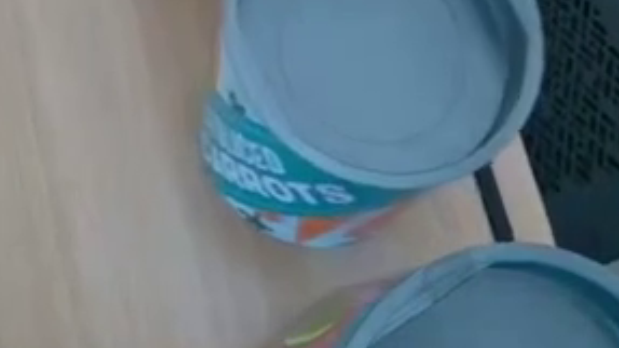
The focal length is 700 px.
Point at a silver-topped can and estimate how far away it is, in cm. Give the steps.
Position in the image: (382, 31)
Edges: (223, 43), (533, 95)
Span in the image = √((533 − 223)² + (95 − 43)²) = 314 px
Real span ≈ 6.0 cm
Distance from the camera = focal length × real span / span in the image = 700 × 6.0 / 314 = 13.4 cm
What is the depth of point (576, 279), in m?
0.115
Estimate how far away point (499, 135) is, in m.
0.132
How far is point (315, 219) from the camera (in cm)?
15.6
